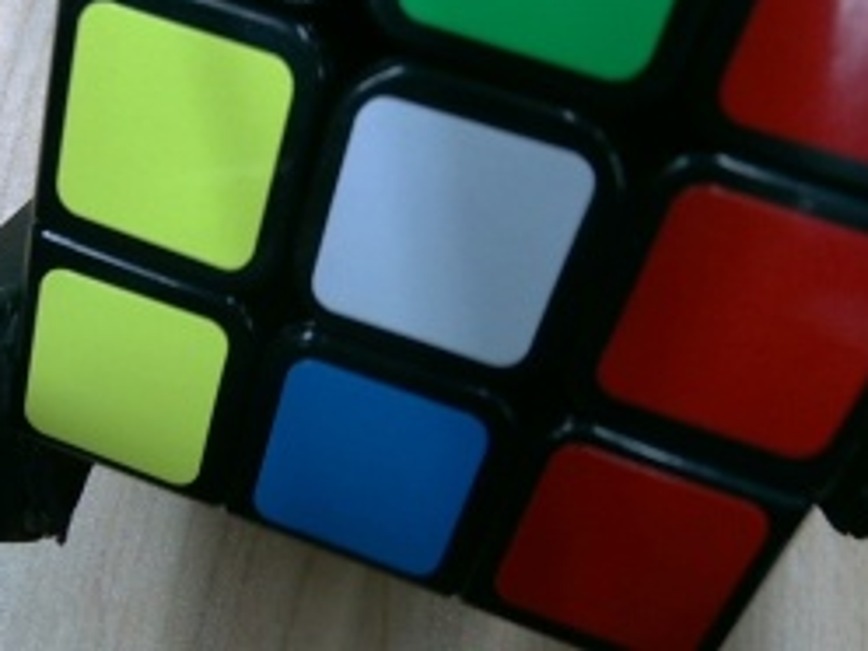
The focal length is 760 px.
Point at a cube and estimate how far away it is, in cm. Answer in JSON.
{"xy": [446, 232], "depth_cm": 4.4}
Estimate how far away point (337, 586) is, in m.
0.10
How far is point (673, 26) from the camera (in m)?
0.04
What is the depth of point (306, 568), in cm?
9.9
